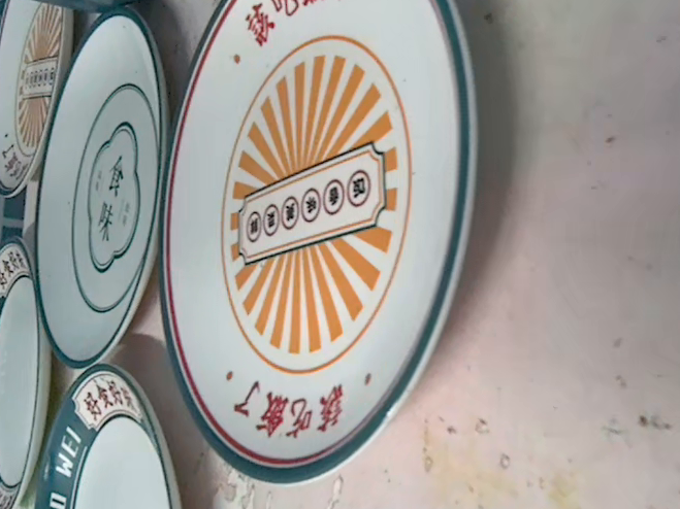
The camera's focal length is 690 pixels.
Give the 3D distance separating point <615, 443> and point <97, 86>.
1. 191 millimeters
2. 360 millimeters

2

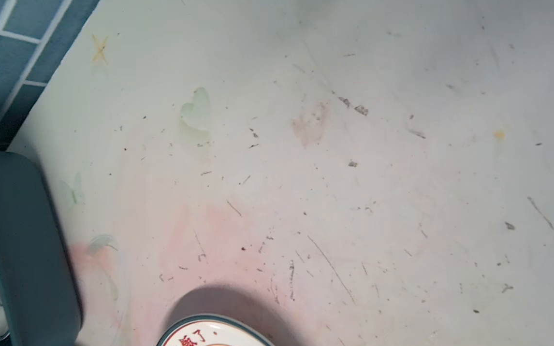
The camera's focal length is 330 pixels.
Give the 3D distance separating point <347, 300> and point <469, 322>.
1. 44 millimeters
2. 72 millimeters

2

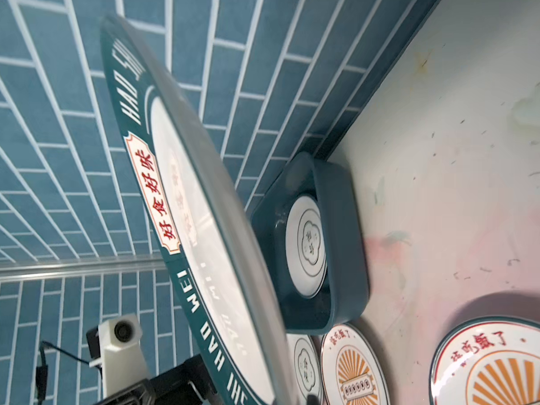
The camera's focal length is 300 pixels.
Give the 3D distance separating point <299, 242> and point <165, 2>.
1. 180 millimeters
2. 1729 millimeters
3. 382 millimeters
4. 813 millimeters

3

